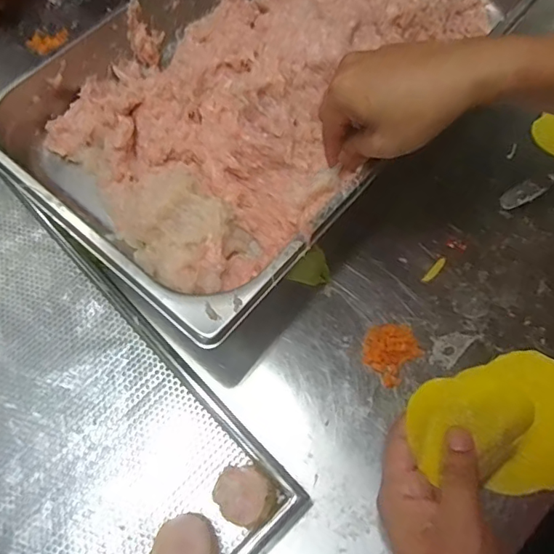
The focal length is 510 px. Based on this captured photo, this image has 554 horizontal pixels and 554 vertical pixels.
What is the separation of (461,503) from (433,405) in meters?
0.056

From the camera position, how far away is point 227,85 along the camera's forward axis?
0.450m

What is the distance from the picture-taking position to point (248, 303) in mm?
354

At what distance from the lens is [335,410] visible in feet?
1.295

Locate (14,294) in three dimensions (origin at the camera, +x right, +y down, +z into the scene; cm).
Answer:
(-22.5, 1.5, 43.7)

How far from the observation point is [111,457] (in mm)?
387

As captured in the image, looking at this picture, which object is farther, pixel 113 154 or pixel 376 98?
pixel 113 154

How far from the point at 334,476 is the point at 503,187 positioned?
0.977ft

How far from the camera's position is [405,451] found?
1.069 ft

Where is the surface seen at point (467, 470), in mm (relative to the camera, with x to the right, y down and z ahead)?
(112, 112, 306)

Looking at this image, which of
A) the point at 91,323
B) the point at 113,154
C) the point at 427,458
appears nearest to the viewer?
the point at 427,458

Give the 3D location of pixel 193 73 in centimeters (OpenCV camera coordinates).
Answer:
(-7.5, -18.2, 44.8)

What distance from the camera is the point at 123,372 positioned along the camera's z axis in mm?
408

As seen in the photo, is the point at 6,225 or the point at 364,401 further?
the point at 6,225

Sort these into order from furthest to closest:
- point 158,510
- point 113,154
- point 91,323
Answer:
1. point 113,154
2. point 91,323
3. point 158,510

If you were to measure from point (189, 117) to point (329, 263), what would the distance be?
0.609 ft

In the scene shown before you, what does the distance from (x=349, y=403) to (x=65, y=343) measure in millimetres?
231

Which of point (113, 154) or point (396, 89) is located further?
point (113, 154)

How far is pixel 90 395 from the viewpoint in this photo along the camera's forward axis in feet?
1.317

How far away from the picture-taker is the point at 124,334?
1.372ft

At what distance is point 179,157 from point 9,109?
0.521 ft

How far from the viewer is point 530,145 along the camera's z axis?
1.608 feet

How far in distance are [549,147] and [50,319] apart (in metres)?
0.480
